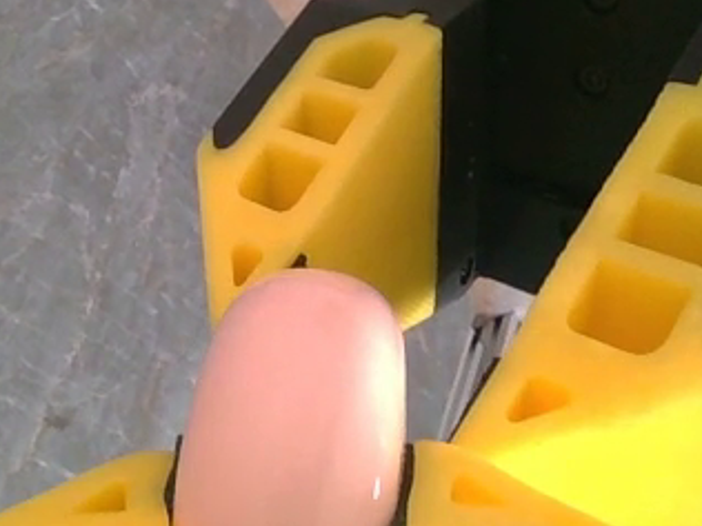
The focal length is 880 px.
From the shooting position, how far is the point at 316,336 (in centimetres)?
8.0

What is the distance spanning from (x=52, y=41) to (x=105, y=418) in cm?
19.6

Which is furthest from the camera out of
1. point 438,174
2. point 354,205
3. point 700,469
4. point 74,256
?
point 74,256

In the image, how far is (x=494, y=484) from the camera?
0.083 m

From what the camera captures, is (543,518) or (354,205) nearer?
(543,518)

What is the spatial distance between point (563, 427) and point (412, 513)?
0.99 inches

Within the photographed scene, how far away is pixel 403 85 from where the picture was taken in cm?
12.9

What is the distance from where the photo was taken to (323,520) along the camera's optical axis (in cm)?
7.3

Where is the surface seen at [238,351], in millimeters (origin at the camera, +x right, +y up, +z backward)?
(-10, -8, -80)

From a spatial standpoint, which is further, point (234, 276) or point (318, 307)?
point (234, 276)

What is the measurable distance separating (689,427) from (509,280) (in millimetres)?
83

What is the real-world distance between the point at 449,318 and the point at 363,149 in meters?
0.583

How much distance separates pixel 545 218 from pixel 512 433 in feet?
0.252

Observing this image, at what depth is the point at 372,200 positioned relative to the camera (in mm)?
130

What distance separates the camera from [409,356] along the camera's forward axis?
0.632m

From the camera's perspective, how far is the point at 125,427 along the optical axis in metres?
0.408

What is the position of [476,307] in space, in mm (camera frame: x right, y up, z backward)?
(109, -38, -792)

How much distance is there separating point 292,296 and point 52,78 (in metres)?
0.390

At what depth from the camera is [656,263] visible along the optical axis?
0.339 ft

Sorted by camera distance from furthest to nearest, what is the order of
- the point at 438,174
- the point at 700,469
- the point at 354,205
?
the point at 438,174 → the point at 354,205 → the point at 700,469

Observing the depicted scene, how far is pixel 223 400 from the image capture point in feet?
0.254

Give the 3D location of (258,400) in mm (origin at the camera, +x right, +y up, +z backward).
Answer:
(-8, -12, -76)

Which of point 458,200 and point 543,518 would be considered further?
point 458,200
